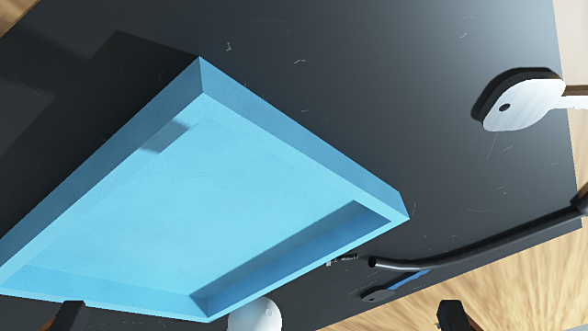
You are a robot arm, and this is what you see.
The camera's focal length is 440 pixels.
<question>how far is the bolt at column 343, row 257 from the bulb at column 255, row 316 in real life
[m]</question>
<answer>0.057</answer>
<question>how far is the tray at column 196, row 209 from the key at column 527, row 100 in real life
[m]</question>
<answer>0.124</answer>
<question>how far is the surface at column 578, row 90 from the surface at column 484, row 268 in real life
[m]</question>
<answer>0.175</answer>
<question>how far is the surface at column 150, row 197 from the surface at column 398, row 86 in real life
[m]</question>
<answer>0.092</answer>
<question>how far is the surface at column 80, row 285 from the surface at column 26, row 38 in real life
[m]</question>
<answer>0.120</answer>
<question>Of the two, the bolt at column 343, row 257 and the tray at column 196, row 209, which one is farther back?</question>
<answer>bolt</answer>
